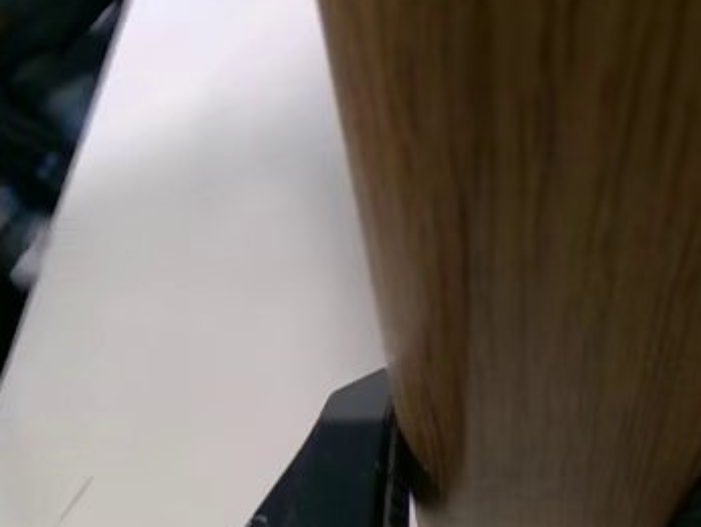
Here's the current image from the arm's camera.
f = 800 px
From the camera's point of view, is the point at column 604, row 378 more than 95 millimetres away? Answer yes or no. no
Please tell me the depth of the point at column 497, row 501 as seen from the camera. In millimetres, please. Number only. 71
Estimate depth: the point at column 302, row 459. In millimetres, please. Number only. 69
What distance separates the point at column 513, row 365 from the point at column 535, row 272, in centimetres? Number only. 0.9
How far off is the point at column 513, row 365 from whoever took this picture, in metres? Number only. 0.056
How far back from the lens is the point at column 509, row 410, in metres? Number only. 0.060
